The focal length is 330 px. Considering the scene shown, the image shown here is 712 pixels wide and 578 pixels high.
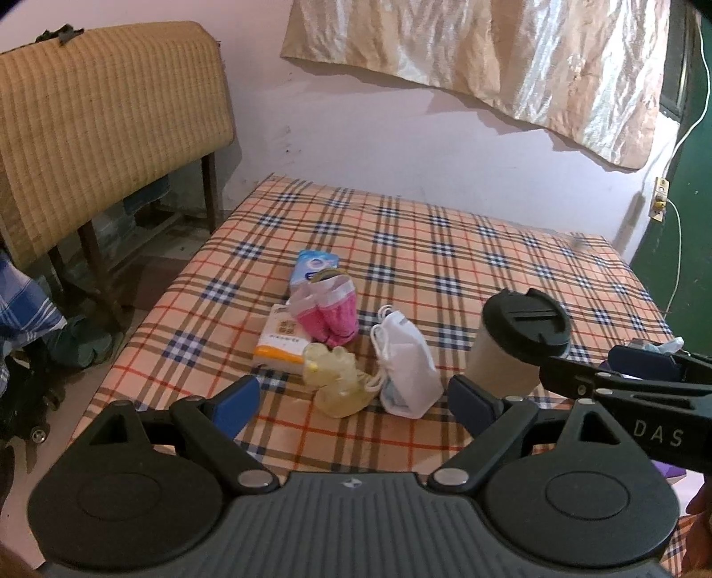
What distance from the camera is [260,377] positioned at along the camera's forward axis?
1.020 ft

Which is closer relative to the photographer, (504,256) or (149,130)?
(504,256)

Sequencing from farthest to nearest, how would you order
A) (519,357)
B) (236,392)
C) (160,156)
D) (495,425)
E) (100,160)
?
(160,156) > (100,160) > (519,357) > (236,392) > (495,425)

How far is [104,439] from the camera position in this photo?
0.068 metres

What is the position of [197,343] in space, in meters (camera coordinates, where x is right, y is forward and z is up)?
(-0.167, 0.322, -0.040)

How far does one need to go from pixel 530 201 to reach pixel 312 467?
107.6 cm

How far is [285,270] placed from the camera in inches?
17.20

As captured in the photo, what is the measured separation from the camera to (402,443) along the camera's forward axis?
0.912 feet

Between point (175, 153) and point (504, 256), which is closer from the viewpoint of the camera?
point (504, 256)

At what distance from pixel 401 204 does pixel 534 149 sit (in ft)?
2.012

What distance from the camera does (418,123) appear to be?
2.951 ft

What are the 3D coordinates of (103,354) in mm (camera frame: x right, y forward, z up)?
(-698, 720, -134)

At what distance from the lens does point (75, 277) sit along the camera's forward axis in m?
0.781

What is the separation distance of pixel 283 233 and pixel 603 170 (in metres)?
1.075

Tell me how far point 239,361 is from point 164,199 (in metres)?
1.197

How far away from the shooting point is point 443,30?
2.230 feet

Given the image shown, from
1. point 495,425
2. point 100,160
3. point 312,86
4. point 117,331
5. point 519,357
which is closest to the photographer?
point 495,425

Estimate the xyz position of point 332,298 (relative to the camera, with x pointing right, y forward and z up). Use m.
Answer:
(-0.022, 0.312, 0.007)

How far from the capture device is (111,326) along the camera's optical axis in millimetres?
789

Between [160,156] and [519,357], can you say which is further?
[160,156]

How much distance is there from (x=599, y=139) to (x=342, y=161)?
2.877 feet

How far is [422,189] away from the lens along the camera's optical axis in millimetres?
1034

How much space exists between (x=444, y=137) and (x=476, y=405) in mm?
1003
